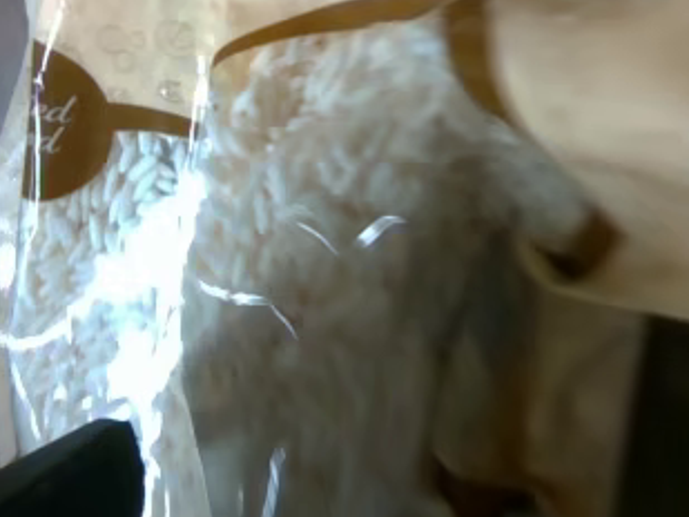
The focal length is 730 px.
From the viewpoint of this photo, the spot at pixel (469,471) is 108 millimeters away.
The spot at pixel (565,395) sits 109 millimeters from the camera.
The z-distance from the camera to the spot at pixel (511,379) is 107 millimeters.
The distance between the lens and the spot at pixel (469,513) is 107 millimeters.
